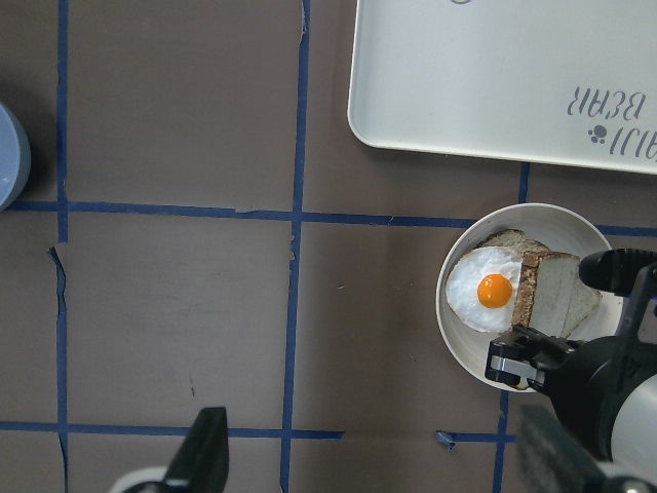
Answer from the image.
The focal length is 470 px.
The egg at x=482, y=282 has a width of 7.2 centimeters.
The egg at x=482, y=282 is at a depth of 48.6 centimeters.
